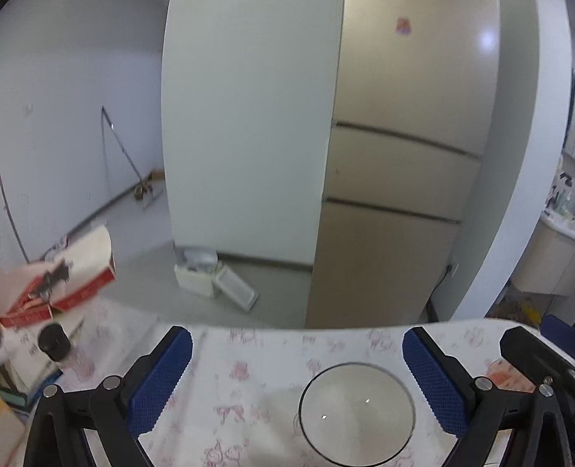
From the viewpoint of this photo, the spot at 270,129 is 1231 mm away.
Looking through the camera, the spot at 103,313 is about 271 mm away.
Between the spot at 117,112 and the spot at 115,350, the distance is 2852 mm.
